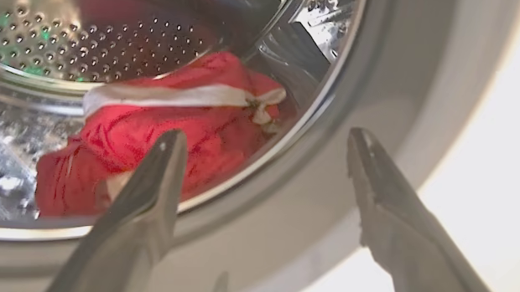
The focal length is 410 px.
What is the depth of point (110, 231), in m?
0.08
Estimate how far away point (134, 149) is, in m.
0.35
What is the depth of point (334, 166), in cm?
20.9
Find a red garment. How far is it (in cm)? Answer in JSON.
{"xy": [215, 99], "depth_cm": 38.4}
